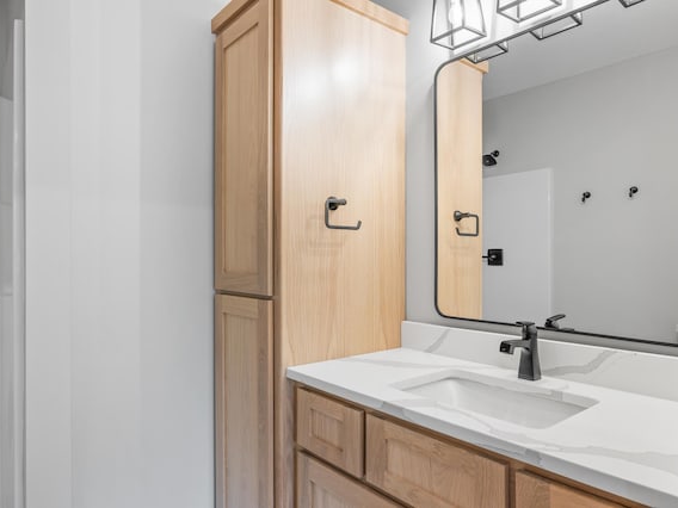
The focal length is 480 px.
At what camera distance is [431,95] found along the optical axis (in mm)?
1652

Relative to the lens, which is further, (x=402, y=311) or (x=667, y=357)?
(x=402, y=311)

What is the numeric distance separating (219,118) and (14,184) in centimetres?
66

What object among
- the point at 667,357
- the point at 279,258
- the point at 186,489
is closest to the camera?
the point at 667,357

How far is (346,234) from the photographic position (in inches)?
59.6

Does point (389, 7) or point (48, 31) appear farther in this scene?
point (389, 7)

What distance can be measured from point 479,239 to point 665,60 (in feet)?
2.09

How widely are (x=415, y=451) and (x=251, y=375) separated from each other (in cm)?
63

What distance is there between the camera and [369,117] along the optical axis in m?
1.58

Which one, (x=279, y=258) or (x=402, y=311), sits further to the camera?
(x=402, y=311)

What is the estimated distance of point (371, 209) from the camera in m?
1.59

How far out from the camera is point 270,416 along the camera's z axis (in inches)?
53.9

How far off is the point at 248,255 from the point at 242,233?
8 cm

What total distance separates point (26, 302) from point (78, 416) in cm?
39

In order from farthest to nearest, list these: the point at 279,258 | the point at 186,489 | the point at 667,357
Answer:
1. the point at 186,489
2. the point at 279,258
3. the point at 667,357

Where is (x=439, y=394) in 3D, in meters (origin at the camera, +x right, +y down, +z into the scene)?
(0.28, 0.39, 1.35)

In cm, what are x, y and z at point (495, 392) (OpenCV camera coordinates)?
(42, 37, 128)

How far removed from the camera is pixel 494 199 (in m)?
1.45

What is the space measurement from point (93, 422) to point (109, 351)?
0.22 metres

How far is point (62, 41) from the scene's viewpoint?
1.41m

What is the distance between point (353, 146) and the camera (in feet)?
5.04

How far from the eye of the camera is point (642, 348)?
116 centimetres

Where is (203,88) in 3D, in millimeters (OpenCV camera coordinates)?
(-482, -588, 1681)
